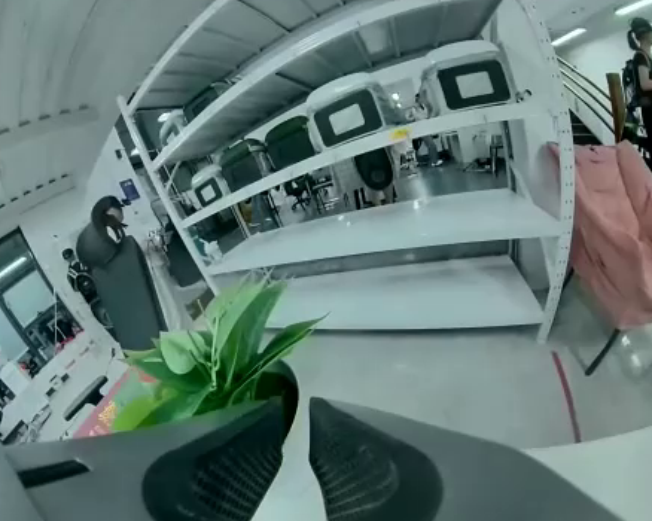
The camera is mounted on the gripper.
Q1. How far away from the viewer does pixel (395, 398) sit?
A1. 0.912 meters

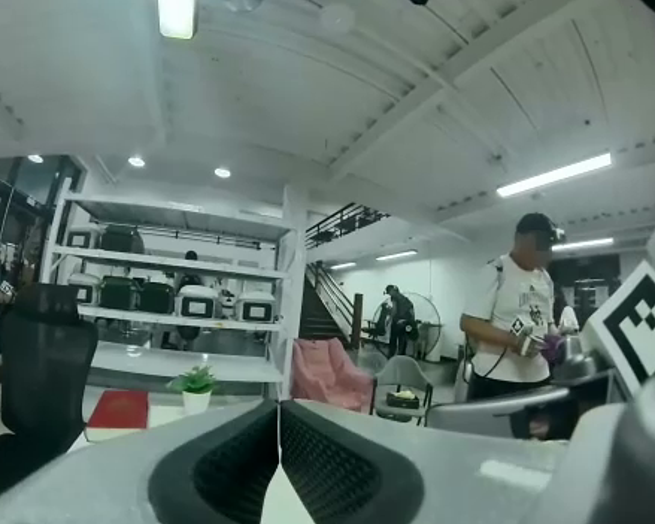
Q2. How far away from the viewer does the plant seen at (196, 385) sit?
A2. 0.606 meters

